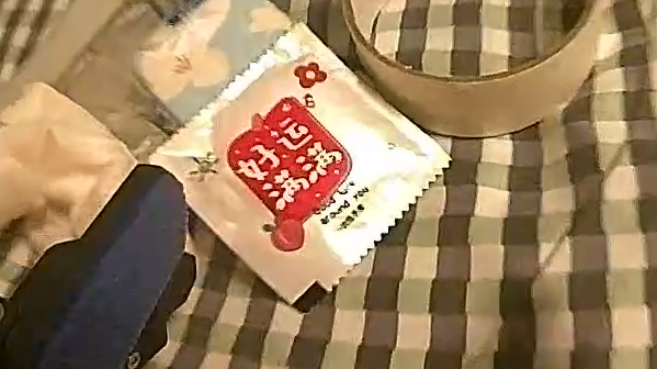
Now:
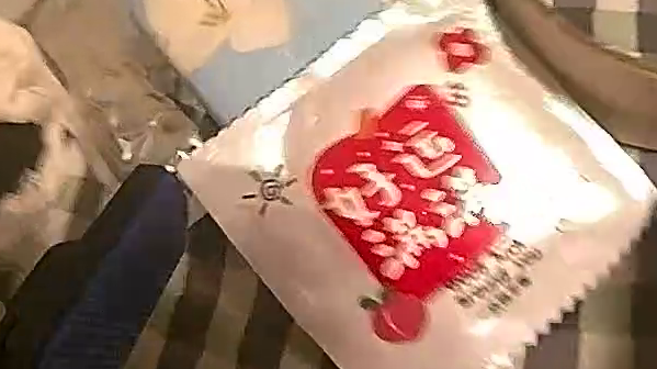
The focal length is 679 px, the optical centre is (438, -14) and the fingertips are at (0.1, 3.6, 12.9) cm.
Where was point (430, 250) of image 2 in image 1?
[300, 191]
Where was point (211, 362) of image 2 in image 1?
[184, 290]
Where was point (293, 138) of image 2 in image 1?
[216, 135]
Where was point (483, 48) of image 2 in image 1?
[322, 73]
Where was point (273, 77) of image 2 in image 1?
[212, 100]
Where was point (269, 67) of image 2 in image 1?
[207, 95]
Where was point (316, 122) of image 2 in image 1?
[229, 124]
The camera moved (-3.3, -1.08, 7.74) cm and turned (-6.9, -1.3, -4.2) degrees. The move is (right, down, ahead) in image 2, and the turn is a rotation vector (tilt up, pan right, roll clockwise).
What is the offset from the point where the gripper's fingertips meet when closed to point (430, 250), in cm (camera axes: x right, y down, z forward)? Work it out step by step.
Match in image 1: (300, 191)
Lens distortion: noticeable, but triangulation still works here
Without the rotation = (300, 191) rotated by (6.9, 1.3, 4.2) degrees = (308, 94)
Parallax in y = 94 - 250 = -156 px
Pixels from centre = 94 - (-14) = 108 px
Depth = (focal length × move down - pixels from centre × move ahead) / parallax = (679 × (-1.08) - 108 × 7.74) / (-156) = (-733.32 - 835.92) / (-156) = -1569.24 / (-156) = 10.1 cm
Right of the camera ≈ -0.1 cm
Down from the camera ≈ 4.2 cm
Offset = (right, down, depth) - fingertips = (-0.1, 4.2, 10.1) - (0.1, 3.6, 12.9) = (-0.2, 0.6, -2.8) cm
Is that point where the fingertips would close? maybe
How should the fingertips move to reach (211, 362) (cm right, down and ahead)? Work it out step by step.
Match in image 1: (184, 290)
Lens distortion: noticeable, but triangulation still works here
Without the rotation = (184, 290) rotated by (6.9, 1.3, 4.2) degrees = (194, 177)
Parallax in y = 177 - 362 = -185 px
Pixels from centre = 177 - (-14) = 191 px
Depth = (focal length × move down - pixels from centre × move ahead) / parallax = (679 × (-1.08) - 191 × 7.74) / (-185) = (-733.32 - 1478.34) / (-185) = -2211.66 / (-185) = 12.0 cm
Right of the camera ≈ -4.7 cm
Down from the camera ≈ 7.9 cm
Offset = (right, down, depth) - fingertips = (-4.7, 7.9, 12.0) - (0.1, 3.6, 12.9) = (-4.8, 4.3, -0.9) cm
Is that point where the fingertips would close? no
